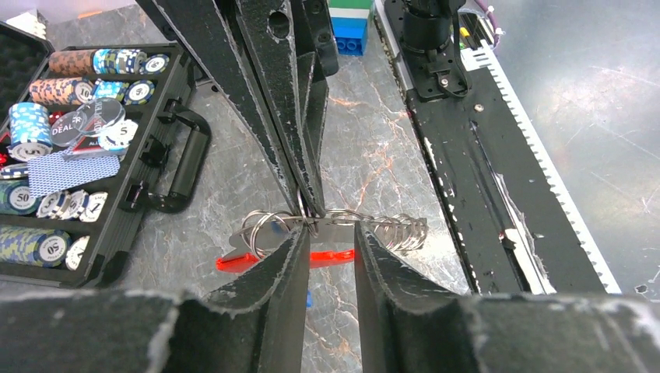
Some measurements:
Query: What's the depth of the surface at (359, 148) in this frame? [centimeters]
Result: 41.9 centimeters
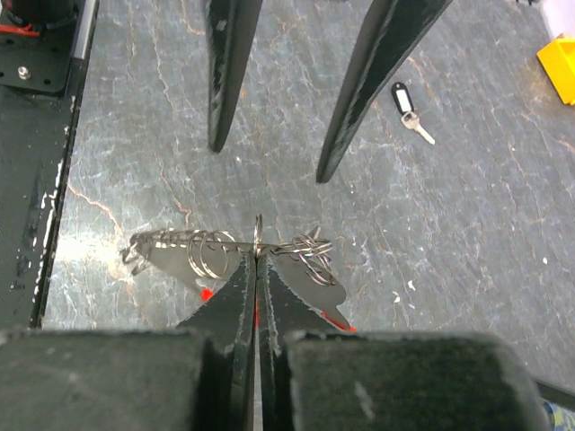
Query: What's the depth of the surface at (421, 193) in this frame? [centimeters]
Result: 47.2 centimeters
